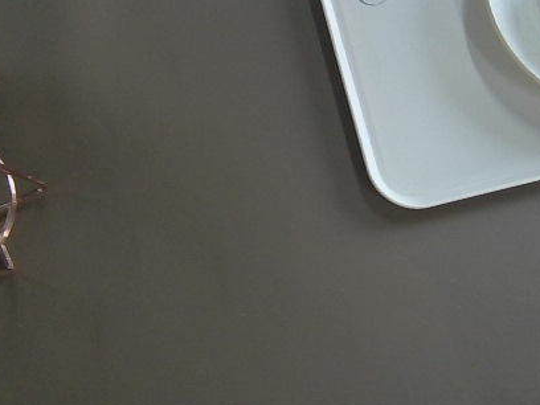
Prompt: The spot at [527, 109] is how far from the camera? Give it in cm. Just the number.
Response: 44.0

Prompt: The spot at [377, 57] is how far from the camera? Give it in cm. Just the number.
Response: 45.0

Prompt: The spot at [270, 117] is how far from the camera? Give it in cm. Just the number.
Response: 44.8

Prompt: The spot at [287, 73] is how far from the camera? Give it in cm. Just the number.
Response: 45.3

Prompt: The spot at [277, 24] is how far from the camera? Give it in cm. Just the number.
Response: 45.9

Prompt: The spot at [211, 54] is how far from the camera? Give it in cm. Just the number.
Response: 45.7

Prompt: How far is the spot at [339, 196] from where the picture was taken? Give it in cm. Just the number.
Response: 43.8

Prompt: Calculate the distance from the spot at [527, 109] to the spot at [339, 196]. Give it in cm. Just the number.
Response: 15.4

